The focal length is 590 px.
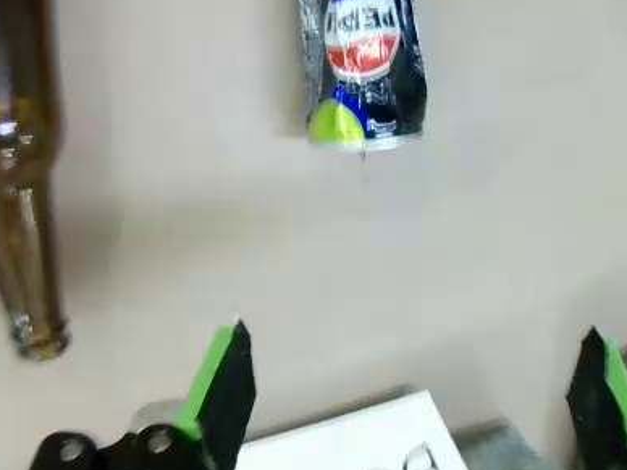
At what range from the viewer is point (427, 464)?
29.4 cm

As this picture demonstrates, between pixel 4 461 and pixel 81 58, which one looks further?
pixel 4 461

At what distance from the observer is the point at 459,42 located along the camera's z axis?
29.2cm

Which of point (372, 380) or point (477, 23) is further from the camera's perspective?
point (372, 380)

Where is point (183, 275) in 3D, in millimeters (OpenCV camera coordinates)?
(-62, 19, 275)

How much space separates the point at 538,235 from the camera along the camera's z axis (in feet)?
1.12

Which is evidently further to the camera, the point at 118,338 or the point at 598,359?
the point at 118,338

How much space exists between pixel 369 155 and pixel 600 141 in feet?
0.54

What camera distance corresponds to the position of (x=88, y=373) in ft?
0.89

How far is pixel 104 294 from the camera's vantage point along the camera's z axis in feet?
0.87

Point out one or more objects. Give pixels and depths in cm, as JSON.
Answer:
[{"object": "dark can", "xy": [356, 13], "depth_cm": 22.0}]

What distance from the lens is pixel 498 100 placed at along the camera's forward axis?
30.8cm

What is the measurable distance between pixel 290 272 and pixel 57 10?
166 millimetres

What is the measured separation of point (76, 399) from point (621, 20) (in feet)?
1.28

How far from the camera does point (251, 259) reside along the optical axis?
0.931 ft

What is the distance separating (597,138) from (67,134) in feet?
1.00

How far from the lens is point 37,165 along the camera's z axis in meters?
0.20

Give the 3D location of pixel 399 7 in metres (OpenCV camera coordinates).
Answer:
(0.035, -0.094, 0.228)
